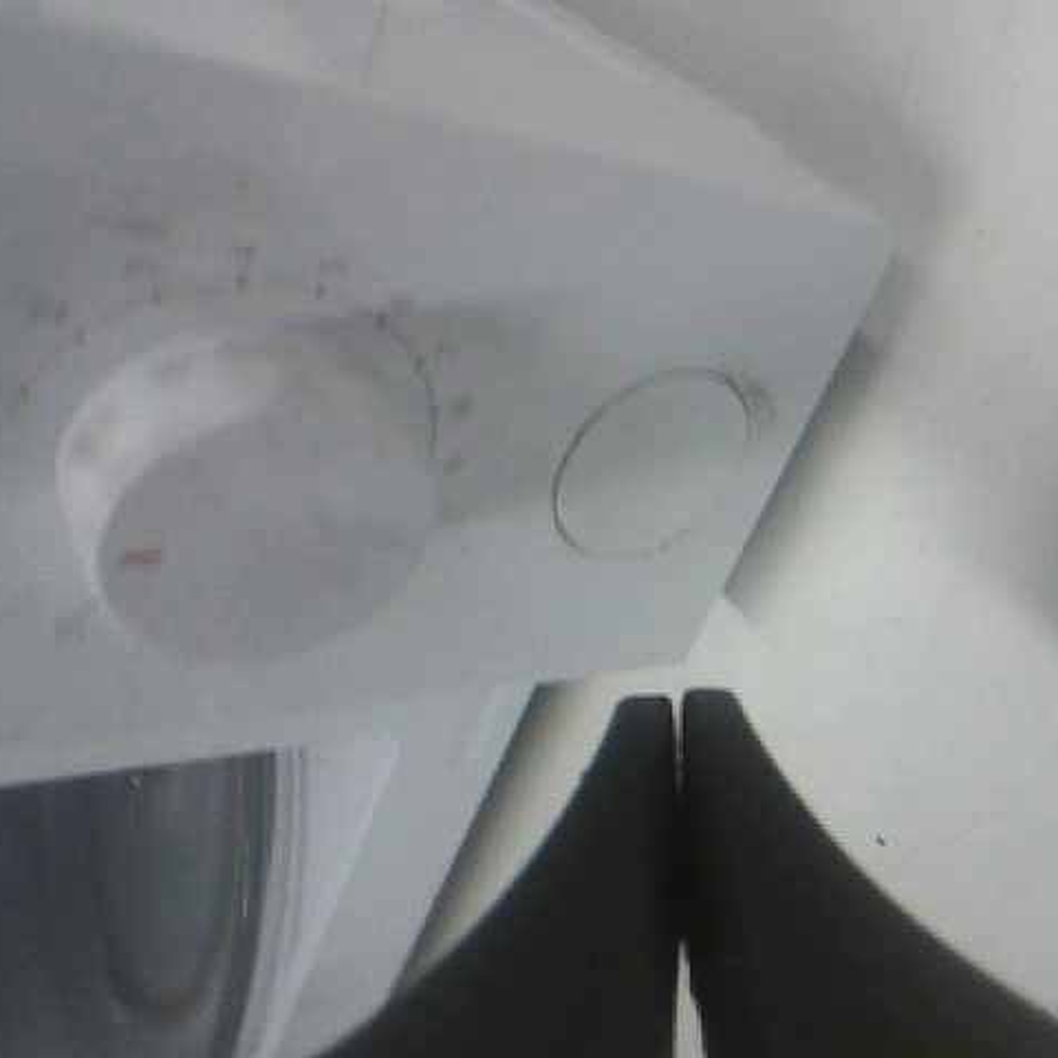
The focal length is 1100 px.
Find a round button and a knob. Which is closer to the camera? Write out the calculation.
Round button: pixel (651, 463), depth ≈ 16.5 cm
Knob: pixel (247, 497), depth ≈ 11.4 cm
Depths: 11.4 < 16.5
Closer: knob
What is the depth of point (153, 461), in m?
0.108
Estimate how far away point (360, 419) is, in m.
0.118
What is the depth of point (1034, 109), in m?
0.171
